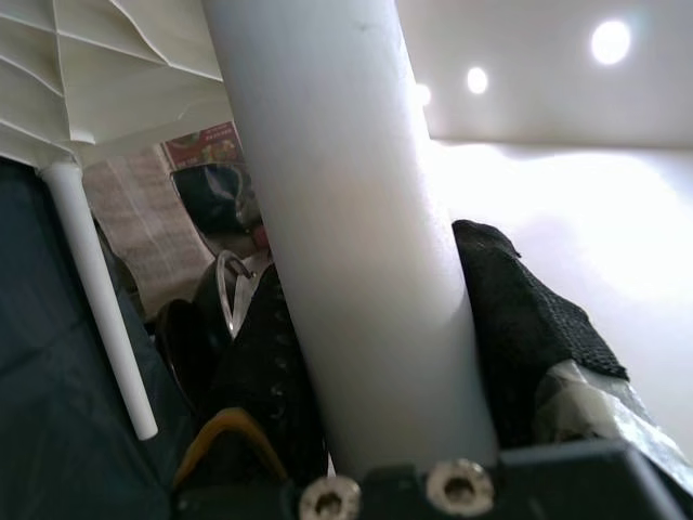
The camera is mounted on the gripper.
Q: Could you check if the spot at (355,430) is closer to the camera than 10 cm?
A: Yes.
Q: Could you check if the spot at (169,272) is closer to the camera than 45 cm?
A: No.
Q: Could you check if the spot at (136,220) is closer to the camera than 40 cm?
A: No.
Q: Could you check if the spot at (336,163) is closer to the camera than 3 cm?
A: No.
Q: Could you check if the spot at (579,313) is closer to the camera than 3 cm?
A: No.
